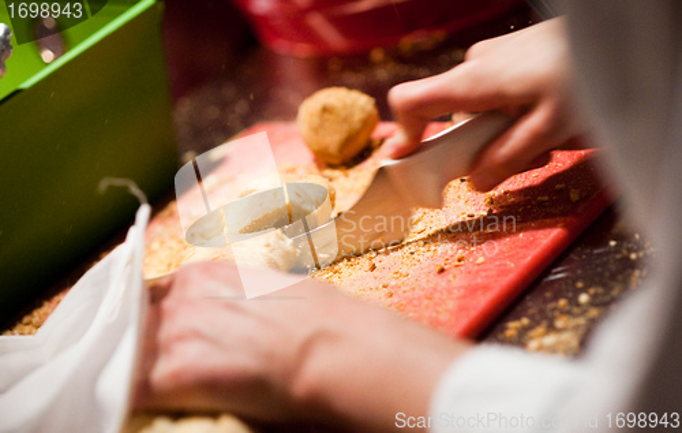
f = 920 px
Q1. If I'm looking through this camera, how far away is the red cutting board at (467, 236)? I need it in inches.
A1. 26.0

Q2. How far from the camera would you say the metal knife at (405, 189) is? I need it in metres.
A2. 0.672

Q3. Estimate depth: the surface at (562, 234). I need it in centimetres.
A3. 64.6

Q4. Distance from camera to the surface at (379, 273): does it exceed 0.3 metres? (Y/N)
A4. Y.

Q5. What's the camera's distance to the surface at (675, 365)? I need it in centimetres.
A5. 46.4

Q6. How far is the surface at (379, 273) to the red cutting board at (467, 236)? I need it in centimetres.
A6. 6.8

